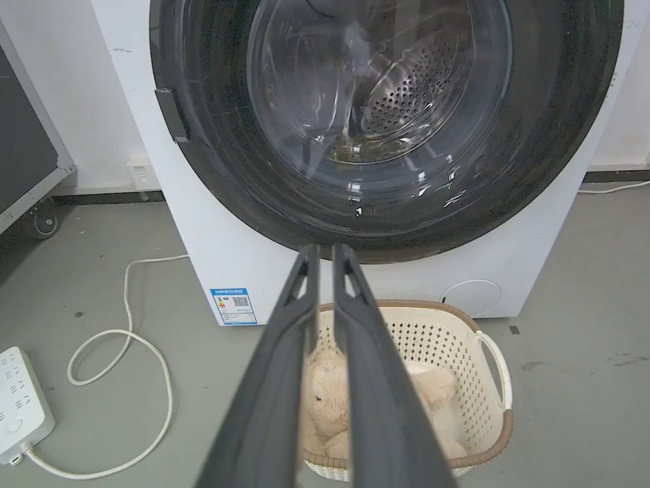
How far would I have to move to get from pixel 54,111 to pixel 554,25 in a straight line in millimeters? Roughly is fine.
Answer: about 1251 millimeters
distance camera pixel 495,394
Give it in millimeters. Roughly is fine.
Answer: about 433 millimeters
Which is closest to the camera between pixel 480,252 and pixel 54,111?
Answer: pixel 480,252
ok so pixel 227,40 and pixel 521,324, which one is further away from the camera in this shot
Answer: pixel 521,324
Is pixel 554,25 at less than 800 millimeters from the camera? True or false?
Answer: true
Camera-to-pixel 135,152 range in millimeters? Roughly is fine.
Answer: about 1056 millimeters
